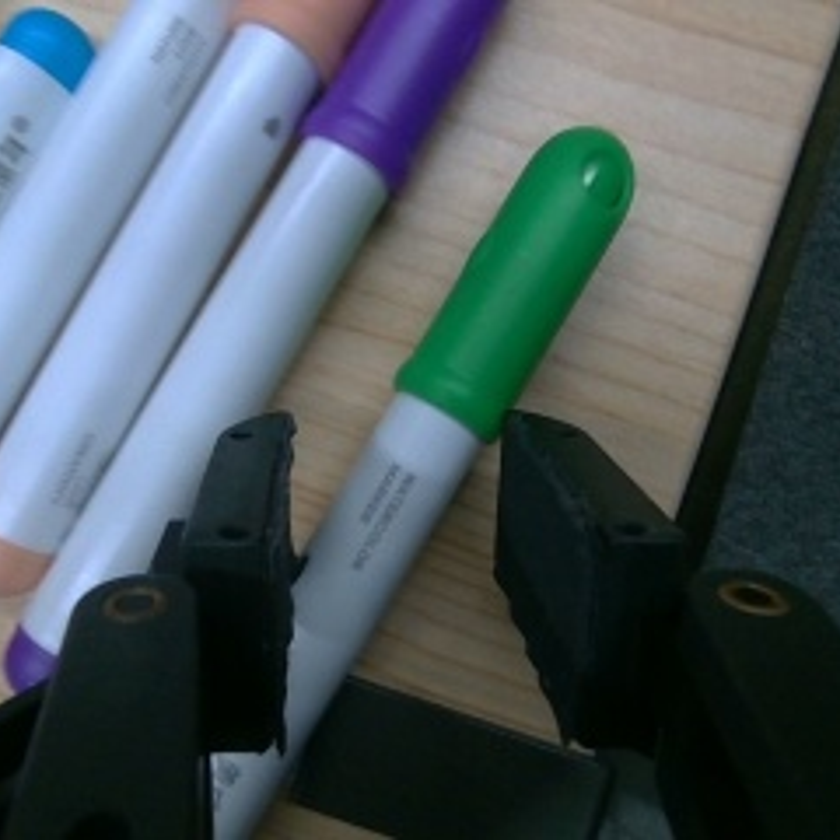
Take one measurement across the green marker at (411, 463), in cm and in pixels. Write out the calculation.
True span: about 10.1 cm
Endpoints: (224, 775), (608, 136)
Span in pixels = sqrt((608 - 224)^2 + (775 - 136)^2) = 746 px
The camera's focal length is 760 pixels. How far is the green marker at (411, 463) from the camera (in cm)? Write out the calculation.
Distance = focal length * true span / span in pixels = 760 * 10.1 / 746 = 10.3 cm
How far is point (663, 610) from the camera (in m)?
0.070
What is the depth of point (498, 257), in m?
0.105
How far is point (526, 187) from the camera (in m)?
0.106
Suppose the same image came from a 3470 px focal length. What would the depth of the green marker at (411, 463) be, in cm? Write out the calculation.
Distance = focal length * true span / span in pixels = 3470 * 10.1 / 746 = 47.0 cm
